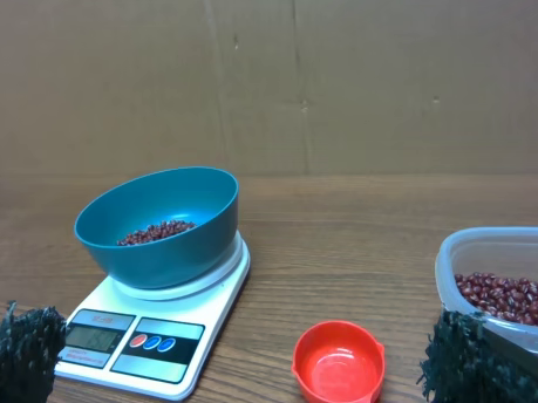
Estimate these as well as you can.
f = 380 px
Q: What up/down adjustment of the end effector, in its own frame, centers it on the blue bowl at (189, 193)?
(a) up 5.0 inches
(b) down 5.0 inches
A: (b) down 5.0 inches
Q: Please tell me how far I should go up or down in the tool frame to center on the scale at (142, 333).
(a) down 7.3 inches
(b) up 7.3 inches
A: (a) down 7.3 inches
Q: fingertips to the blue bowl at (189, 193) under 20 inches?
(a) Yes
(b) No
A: (a) Yes
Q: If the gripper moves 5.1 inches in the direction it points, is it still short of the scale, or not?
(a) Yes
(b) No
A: (a) Yes
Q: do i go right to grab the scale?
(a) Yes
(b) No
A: (b) No
